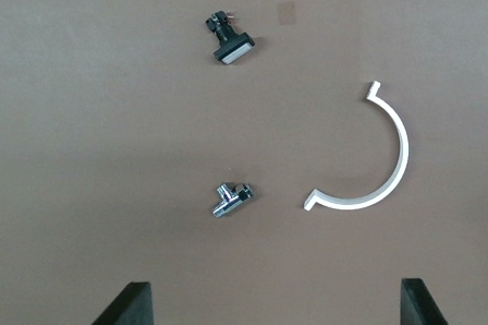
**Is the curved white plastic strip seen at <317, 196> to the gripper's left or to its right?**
right

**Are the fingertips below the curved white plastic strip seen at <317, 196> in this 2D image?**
yes

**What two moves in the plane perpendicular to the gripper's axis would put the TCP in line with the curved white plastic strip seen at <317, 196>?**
2.6 cm to the right / 6.3 cm down

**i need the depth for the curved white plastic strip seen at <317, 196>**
56.9 cm

